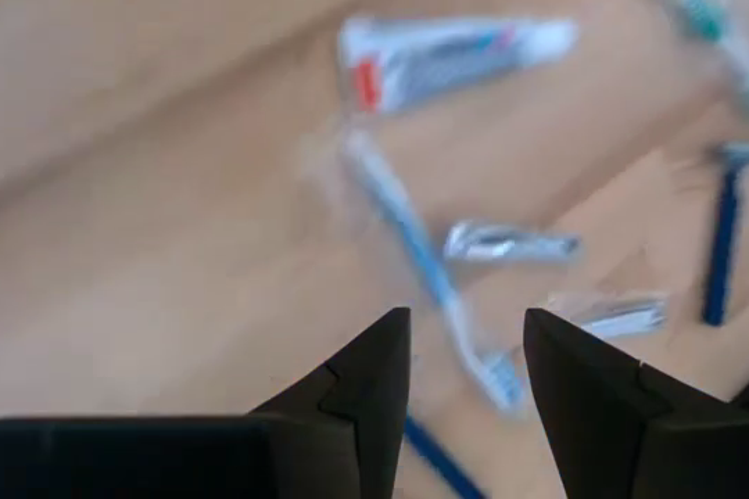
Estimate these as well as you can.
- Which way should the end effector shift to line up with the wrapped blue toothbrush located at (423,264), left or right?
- left
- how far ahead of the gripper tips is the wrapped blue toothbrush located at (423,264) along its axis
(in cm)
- 10.3 centimetres
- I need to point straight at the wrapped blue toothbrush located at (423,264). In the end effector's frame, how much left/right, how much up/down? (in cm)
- left: 1.3 centimetres, down: 2.2 centimetres
